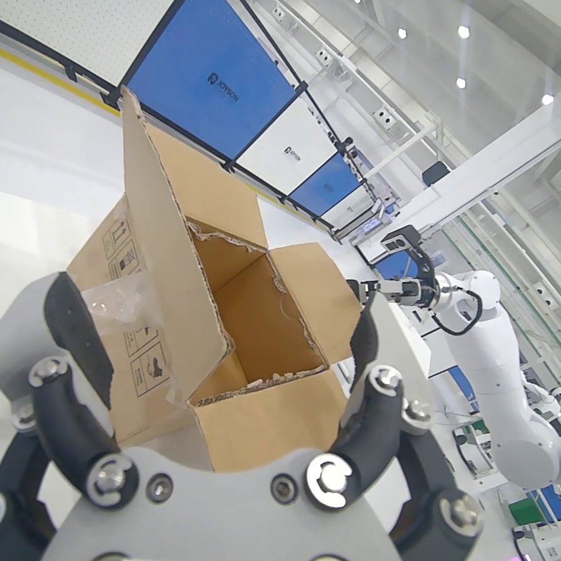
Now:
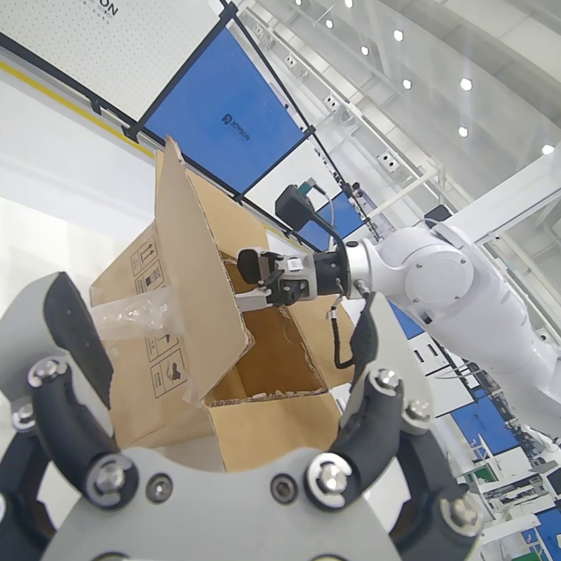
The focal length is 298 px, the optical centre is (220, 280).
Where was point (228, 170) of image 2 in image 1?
[217, 135]
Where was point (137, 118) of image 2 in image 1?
[116, 83]
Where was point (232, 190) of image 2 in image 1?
[223, 156]
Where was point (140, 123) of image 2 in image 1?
[120, 89]
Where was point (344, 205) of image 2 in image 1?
[340, 166]
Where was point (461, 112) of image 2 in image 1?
[459, 62]
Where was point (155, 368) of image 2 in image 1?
[135, 364]
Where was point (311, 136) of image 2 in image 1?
[304, 94]
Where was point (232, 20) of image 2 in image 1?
out of view
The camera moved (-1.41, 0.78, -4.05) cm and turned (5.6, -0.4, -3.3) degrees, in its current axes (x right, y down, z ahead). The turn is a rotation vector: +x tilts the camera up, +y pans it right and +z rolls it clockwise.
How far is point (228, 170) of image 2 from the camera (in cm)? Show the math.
In image 1: (217, 135)
Lens distortion: small
Corrected for the turn = (217, 135) rotated by (-5.6, 0.4, 3.3) degrees = (226, 170)
Shift in x = 226 - 228 = -2 px, too small to triangulate
Estimated depth ≈ 294.6 cm
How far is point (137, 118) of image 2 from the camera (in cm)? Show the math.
In image 1: (116, 83)
Lens distortion: too large to triangulate
Estimated depth ≈ 224.5 cm
